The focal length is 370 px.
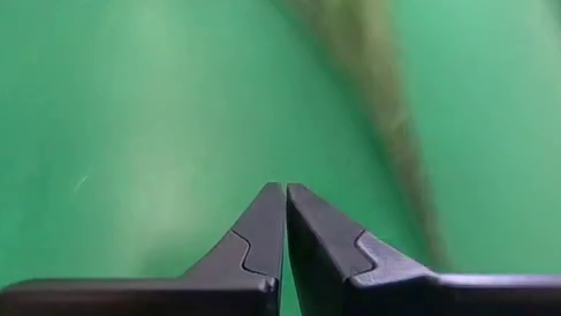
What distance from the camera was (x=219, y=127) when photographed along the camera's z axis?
0.16 meters

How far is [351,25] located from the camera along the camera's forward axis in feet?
0.56

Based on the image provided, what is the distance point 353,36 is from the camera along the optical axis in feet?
0.56

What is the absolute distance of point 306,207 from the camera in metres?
0.09

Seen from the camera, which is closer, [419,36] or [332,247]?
[332,247]

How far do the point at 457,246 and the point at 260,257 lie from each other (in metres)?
0.12

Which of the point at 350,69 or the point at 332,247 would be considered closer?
the point at 332,247

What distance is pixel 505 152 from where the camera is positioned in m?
0.16

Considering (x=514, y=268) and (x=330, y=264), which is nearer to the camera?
(x=330, y=264)

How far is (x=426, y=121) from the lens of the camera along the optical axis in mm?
164

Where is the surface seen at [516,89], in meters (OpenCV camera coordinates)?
(0.103, -0.030, 0.168)

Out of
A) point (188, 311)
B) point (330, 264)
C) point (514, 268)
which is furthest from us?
point (514, 268)

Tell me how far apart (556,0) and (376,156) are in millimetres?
114

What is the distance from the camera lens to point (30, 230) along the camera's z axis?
15.1cm

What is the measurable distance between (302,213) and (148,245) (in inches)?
3.63

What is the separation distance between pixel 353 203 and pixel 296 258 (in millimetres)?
71

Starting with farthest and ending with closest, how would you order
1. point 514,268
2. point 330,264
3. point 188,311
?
point 514,268
point 330,264
point 188,311

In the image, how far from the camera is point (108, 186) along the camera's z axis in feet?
0.51

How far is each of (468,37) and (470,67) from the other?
1.5 centimetres

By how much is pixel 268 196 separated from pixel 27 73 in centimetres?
14.3

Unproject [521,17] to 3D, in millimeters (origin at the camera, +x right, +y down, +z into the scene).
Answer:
(110, -64, 174)

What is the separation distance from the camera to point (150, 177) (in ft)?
0.51

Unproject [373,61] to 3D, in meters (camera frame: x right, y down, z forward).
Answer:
(0.042, -0.043, 0.169)
